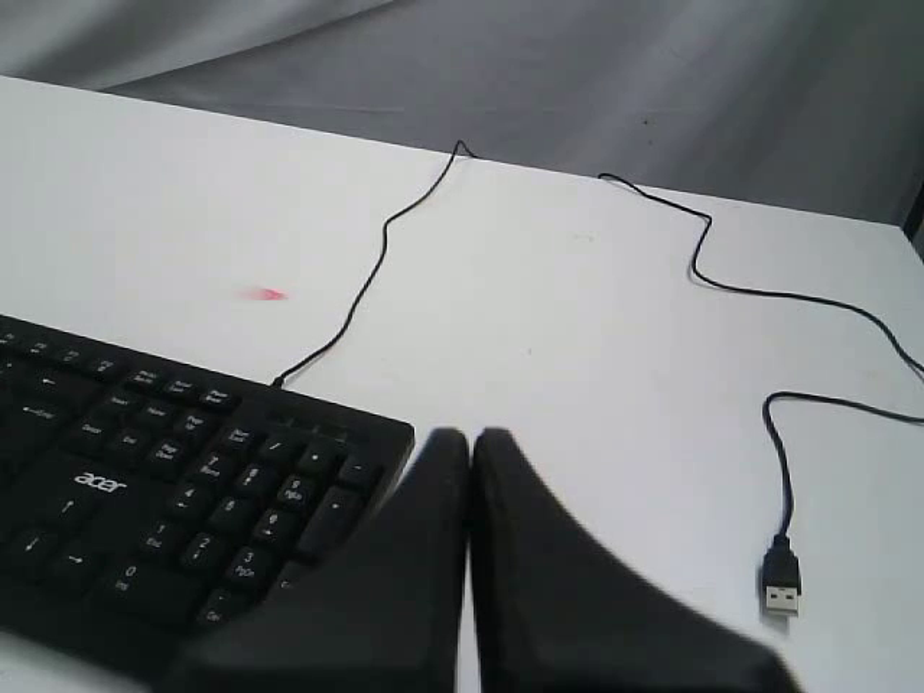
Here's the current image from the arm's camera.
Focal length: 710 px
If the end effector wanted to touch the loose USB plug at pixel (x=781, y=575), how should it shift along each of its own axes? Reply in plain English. Go 14.0 cm to the right, 14.3 cm down and 15.3 cm forward.
